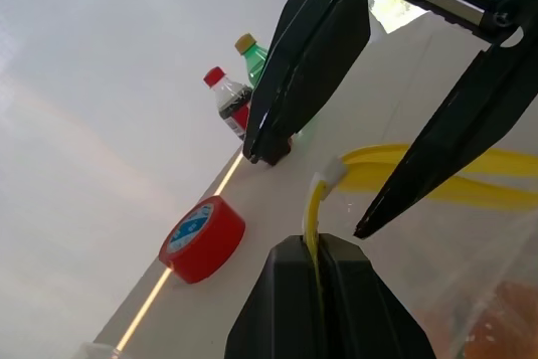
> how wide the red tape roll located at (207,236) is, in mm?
109
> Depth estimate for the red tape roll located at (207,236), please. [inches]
19.8
